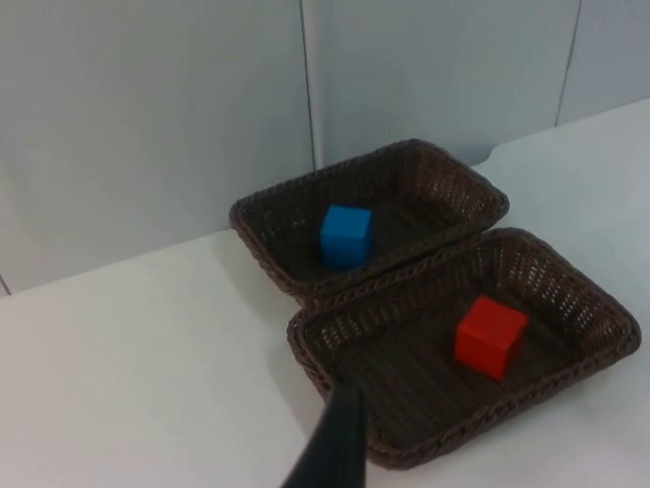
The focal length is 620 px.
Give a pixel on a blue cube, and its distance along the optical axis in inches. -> (345,236), 27.0 inches
